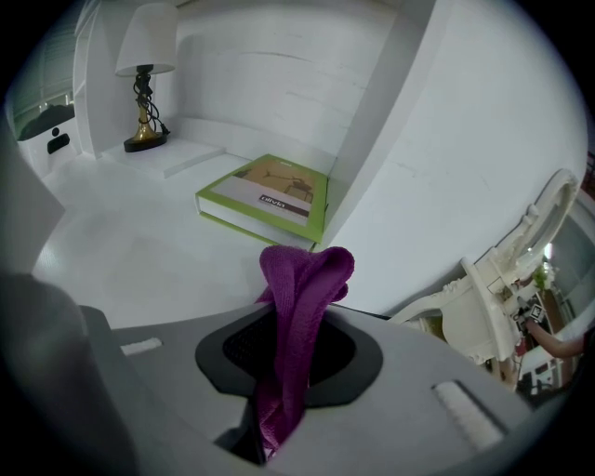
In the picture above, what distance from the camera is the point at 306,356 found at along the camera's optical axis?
6.9 centimetres

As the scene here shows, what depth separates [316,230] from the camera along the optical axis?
0.165m

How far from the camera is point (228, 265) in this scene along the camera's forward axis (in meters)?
0.134

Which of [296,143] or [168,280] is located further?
[296,143]

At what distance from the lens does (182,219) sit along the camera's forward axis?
0.152 meters

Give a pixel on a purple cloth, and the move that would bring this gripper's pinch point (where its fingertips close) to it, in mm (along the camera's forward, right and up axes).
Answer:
[296, 325], offset (-28, 7, -5)

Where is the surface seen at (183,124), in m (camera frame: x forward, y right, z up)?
(0.292, -0.343, 0.335)

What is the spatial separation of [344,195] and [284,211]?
0.245 feet

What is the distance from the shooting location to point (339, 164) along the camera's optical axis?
0.234 meters

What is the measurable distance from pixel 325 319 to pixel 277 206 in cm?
13.7

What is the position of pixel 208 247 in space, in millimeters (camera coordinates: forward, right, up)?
(140, -96, -15)

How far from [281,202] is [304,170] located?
6.28 inches

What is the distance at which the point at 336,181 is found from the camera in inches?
8.27

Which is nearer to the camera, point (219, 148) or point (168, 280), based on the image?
point (168, 280)

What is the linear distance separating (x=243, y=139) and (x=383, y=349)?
432 millimetres

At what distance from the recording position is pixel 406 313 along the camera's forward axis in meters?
0.627

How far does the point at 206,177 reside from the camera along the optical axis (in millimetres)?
230

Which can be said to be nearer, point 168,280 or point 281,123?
point 168,280
